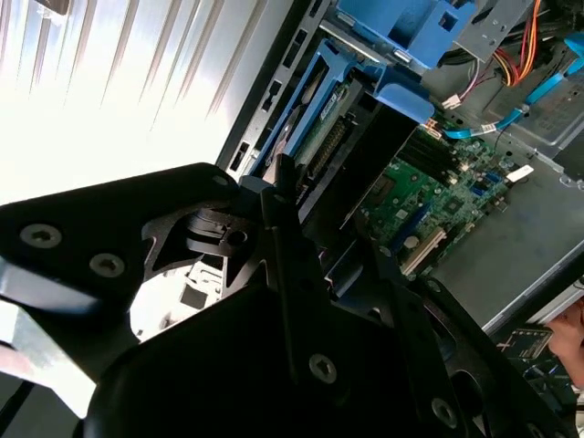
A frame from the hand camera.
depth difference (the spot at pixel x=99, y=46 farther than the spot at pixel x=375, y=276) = 290 millimetres
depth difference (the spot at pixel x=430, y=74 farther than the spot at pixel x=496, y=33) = 159 millimetres
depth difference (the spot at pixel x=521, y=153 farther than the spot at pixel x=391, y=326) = 368 millimetres
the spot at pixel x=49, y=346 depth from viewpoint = 64 millimetres
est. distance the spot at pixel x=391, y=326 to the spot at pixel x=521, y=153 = 470 millimetres
